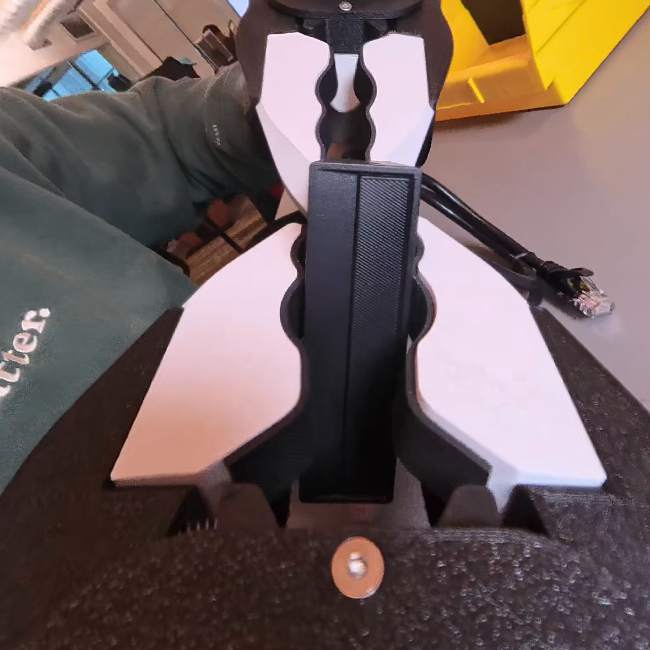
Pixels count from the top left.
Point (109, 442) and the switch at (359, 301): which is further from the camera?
the switch at (359, 301)

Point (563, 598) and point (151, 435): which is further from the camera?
point (151, 435)

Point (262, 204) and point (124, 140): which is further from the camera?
point (262, 204)

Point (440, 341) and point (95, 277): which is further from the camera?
point (95, 277)

